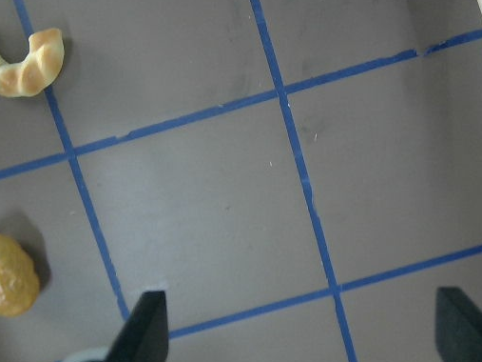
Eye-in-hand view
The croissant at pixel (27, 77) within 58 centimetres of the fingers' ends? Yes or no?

yes

